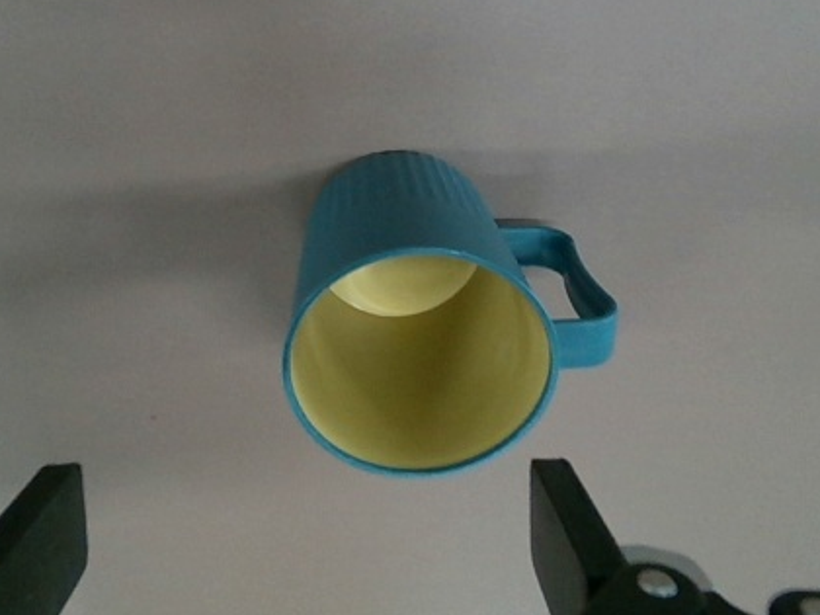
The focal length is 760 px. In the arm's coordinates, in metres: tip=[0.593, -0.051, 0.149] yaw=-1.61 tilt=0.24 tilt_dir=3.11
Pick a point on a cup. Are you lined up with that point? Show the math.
Cup: pixel (424, 350)
Spot straight below the gripper: (326, 211)
Gap right in the picture ≈ 0.038 m
Gap up in the picture ≈ -0.050 m
Picture right, in the arm's axes = (cos(yaw), sin(yaw)) = (cos(-1.61), sin(-1.61)) = (-0.039, -0.999)
Picture up, in the arm's axes = (-sin(yaw), cos(yaw)) = (0.999, -0.039)
Move = gap right × picture right + gap up × picture up = 0.038 × (-0.039, -0.999) + (-0.050) × (0.999, -0.039) = (-0.051, -0.036) m
Goal = tip + move = (0.593, -0.051) + (-0.051, -0.036) = (0.542, -0.087) m
Length of the move = √((-0.051)² + (-0.036)²) = 0.062 m
Lined up (within 0.02 m)? 0.062 ≥ 0.02, so no
